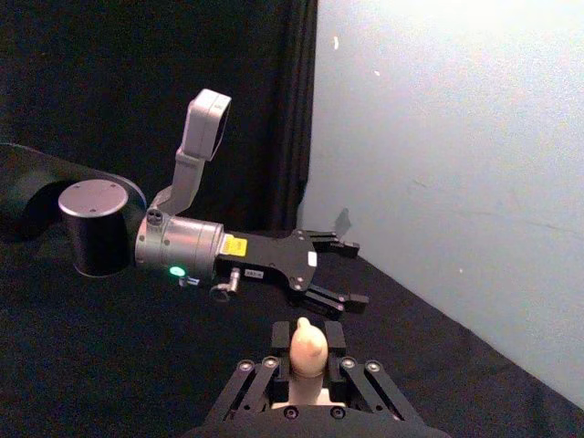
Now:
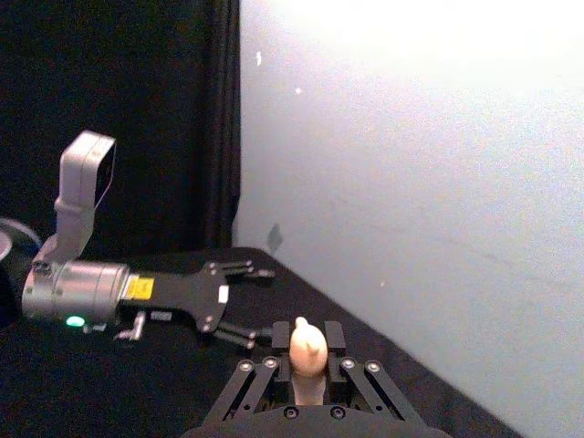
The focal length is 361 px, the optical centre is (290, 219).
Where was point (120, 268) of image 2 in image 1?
[218, 226]
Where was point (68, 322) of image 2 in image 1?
[172, 271]
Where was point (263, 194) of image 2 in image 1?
[332, 179]
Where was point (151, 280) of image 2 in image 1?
[245, 240]
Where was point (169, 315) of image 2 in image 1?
[261, 274]
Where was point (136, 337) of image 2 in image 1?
[233, 289]
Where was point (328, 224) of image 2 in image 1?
[403, 209]
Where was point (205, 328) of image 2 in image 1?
[297, 288]
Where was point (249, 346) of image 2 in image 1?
[339, 308]
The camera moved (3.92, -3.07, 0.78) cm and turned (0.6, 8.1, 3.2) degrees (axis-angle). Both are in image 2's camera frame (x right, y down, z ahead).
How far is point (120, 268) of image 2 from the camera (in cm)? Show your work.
Match in image 1: (218, 226)
Lens distortion: small
Corrected for the turn = (218, 226) rotated by (-0.6, -8.1, -3.2) degrees = (164, 236)
Parallax in x = 164 − 120 = 44 px
Pixels from centre = 164 − 290 = -126 px
Depth = (focal length × move right − pixels from centre × move ahead) ÷ parallax = (361 × 3.92 − (-126) × 0.78) ÷ 44 = (1415.12 − (-98.28)) ÷ 44 = 1513.4 ÷ 44 = 34.4 cm
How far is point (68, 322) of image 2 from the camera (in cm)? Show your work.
Match in image 1: (172, 271)
Lens distortion: small
Corrected for the turn = (172, 271) rotated by (-0.6, -8.1, -3.2) degrees = (116, 286)
Parallax in x = 116 − 68 = 48 px
Pixels from centre = 116 − 290 = -174 px
Depth = (focal length × move right − pixels from centre × move ahead) ÷ parallax = (361 × 3.92 − (-174) × 0.78) ÷ 48 = (1415.12 − (-135.72)) ÷ 48 = 1550.84 ÷ 48 = 32.3 cm
